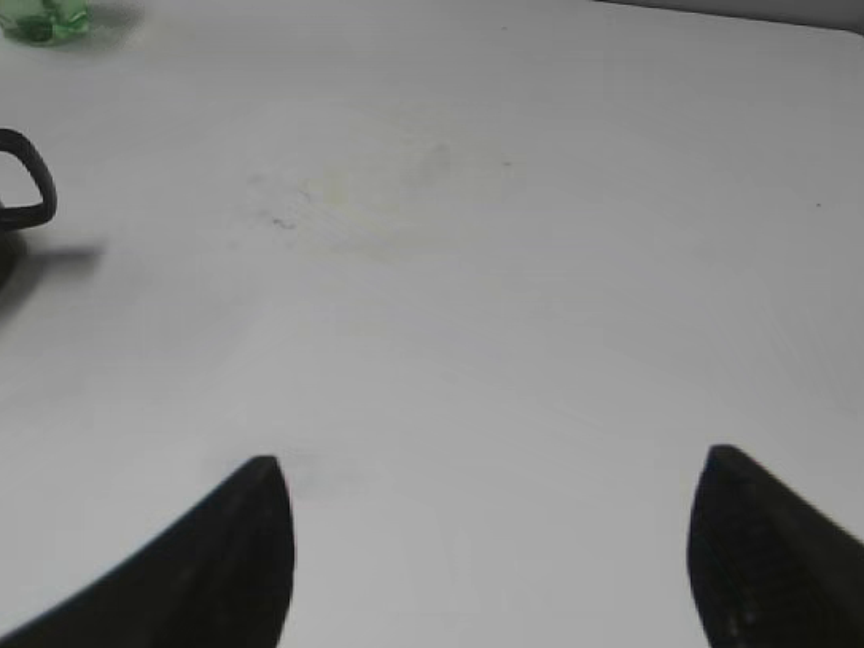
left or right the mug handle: left
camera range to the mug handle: 38 centimetres
